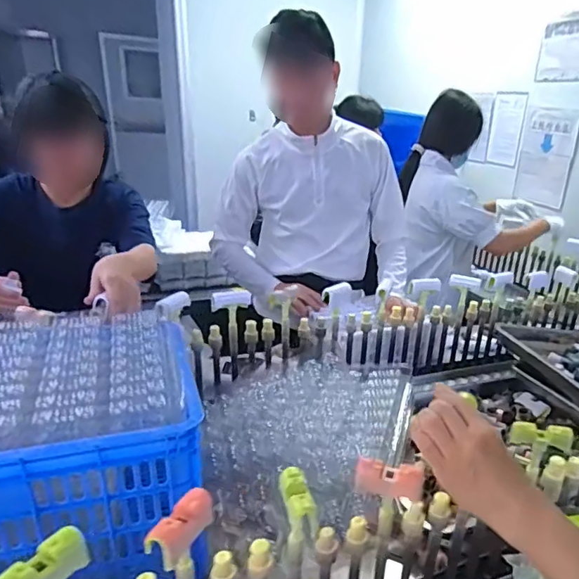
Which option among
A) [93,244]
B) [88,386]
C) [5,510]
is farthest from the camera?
[93,244]

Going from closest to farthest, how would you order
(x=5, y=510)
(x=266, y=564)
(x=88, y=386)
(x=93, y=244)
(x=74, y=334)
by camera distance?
(x=266, y=564) → (x=5, y=510) → (x=88, y=386) → (x=74, y=334) → (x=93, y=244)

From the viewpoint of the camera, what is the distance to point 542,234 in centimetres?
189.8

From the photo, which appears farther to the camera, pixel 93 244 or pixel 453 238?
pixel 453 238

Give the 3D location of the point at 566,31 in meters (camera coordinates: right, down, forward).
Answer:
(1.171, -1.071, 2.197)

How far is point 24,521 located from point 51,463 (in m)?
0.088

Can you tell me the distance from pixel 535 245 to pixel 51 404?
1.781 m

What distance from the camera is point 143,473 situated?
64.8cm

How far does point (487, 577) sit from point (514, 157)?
7.361 feet

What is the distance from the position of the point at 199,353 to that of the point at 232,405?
246 mm

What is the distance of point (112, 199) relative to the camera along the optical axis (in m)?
1.535

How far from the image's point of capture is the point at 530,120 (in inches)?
93.95

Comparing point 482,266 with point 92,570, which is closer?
point 92,570

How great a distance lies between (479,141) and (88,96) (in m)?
1.952

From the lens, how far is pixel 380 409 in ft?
2.899

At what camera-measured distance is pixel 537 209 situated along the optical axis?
1963 millimetres

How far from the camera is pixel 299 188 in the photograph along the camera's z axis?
150.9cm

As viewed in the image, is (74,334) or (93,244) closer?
(74,334)

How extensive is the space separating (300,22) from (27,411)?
1128 mm

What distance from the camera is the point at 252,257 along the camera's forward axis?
1.629m

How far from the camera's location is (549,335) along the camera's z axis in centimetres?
133.6

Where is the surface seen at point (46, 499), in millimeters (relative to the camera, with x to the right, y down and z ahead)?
(-279, 247, 619)

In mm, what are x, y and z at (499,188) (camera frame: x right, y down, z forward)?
(1073, -506, 2602)
